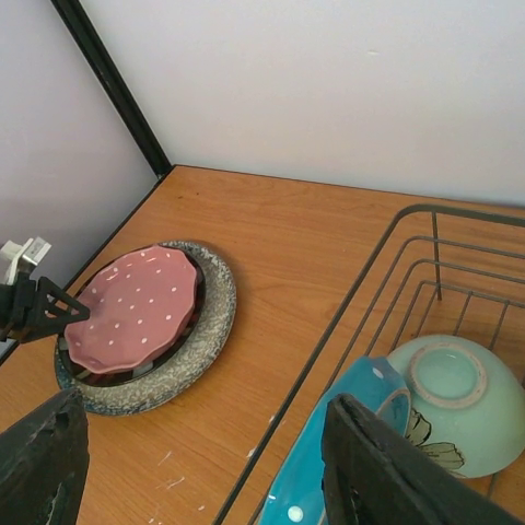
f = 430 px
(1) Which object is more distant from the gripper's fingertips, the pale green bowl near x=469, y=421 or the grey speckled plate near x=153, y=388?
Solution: grey speckled plate
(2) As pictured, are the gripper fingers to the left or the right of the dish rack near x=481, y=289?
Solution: left
